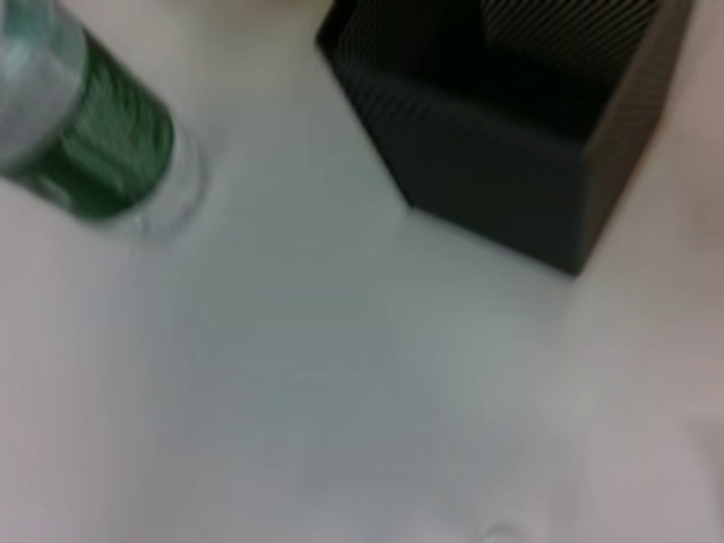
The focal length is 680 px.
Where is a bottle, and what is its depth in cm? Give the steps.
Location: (88, 140)
Endpoints: (22, 184), (129, 73)
Span in pixels = sqrt((129 - 22)^2 + (184 - 73)^2) = 154 px
Actual span ≈ 5.4 cm
Distance from the camera = focal length * actual span / span in pixels = 680 * 5.4 / 154 = 23.8 cm
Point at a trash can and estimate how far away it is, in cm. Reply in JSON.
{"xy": [501, 144], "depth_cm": 16.4}
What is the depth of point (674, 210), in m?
0.242
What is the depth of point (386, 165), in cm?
22.9
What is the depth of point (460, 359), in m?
0.248
